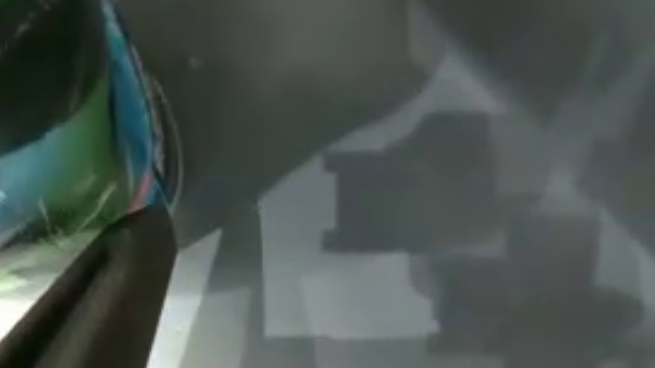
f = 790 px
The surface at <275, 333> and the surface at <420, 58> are 8.4 cm apart.
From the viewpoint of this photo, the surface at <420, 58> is 21.7 cm away.
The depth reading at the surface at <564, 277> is 20.5 cm.
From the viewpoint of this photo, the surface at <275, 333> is 19.2 cm away.
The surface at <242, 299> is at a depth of 19.4 cm.
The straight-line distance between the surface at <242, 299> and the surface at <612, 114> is 11.6 cm.
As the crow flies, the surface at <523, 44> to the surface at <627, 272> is 7.1 cm.
